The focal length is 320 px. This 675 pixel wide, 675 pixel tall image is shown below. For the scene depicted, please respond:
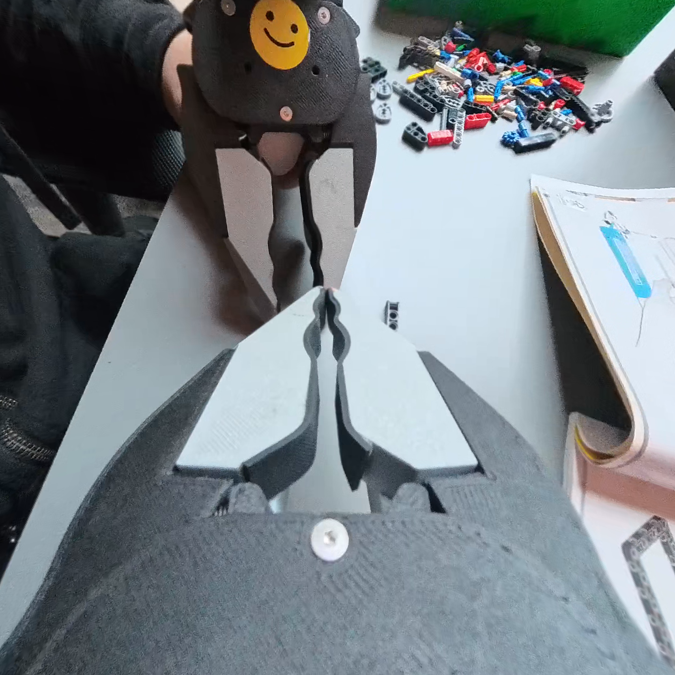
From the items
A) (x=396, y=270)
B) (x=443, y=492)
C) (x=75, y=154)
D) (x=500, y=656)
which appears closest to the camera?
(x=500, y=656)

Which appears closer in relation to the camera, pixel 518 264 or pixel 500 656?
pixel 500 656

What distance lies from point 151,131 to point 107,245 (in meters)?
0.13

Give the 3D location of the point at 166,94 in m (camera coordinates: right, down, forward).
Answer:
(-0.110, -0.157, 0.193)

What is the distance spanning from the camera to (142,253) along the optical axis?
8.46 inches

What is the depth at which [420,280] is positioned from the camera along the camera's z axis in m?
0.22

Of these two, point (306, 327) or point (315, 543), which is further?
point (306, 327)

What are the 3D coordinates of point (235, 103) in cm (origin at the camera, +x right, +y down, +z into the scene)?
(-4.5, -10.4, 13.3)

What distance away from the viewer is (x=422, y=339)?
0.686 ft

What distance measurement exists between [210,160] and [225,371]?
11.1cm

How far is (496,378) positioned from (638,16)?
1.322 ft

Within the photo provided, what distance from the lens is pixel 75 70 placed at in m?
0.20

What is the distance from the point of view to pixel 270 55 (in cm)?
13.0

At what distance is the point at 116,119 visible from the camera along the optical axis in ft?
0.77

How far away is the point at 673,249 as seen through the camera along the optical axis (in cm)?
23.8

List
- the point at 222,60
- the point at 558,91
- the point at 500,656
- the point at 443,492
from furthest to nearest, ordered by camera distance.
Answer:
the point at 558,91 → the point at 222,60 → the point at 443,492 → the point at 500,656

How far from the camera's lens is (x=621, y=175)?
277 mm

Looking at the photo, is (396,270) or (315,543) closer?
(315,543)

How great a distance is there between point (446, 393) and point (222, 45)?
161 millimetres

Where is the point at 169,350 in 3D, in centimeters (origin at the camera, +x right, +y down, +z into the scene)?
(-10.2, 0.7, 19.1)

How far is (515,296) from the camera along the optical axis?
22.6cm

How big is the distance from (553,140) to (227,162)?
0.946 ft

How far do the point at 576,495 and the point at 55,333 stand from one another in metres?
0.31
